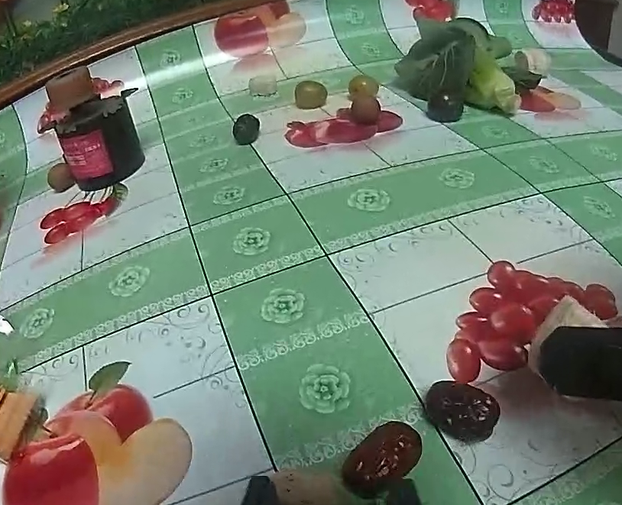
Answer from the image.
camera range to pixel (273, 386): 7 inches
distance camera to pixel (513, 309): 7 inches
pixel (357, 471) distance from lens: 5 inches
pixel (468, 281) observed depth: 8 inches
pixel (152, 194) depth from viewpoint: 12 inches
